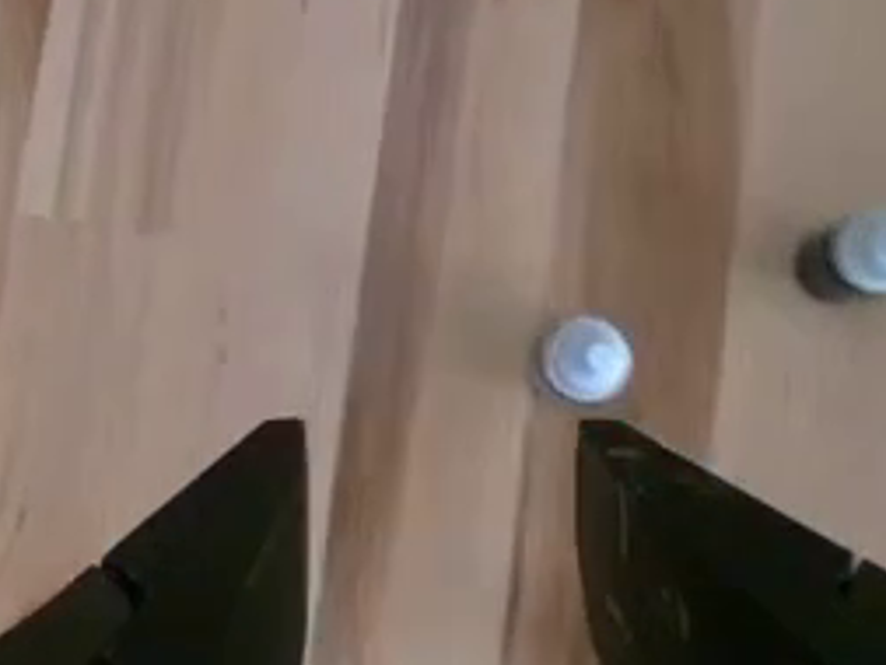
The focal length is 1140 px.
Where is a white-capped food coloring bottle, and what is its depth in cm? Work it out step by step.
Position in the image: (590, 358)
Opposite edges: (534, 362), (632, 362)
Span in the image = 632 - 534 = 98 px
True span ≈ 2.1 cm
Distance = focal length * true span / span in the image = 1140 * 2.1 / 98 = 24.4 cm
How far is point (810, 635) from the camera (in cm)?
6.5
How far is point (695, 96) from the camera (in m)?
0.28
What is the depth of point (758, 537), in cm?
7.8
